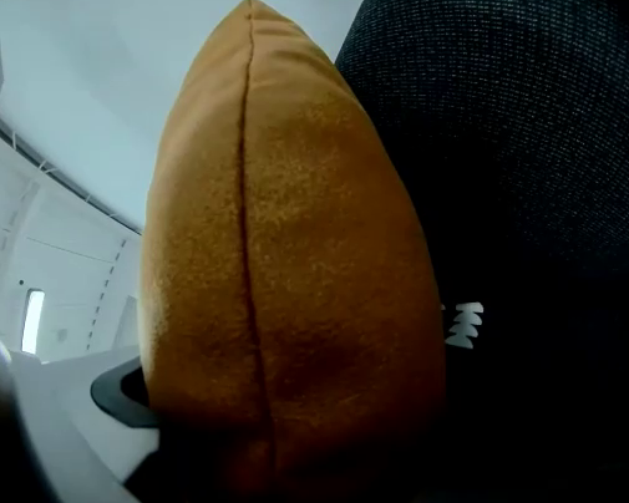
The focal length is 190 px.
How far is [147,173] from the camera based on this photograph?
18.26 inches

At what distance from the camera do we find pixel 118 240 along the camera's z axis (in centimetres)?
123.0

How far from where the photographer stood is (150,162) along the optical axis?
402 mm

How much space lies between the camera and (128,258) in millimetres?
1307

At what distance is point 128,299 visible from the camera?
1205 millimetres

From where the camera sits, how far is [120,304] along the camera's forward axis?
1115mm

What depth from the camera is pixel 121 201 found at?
0.72m
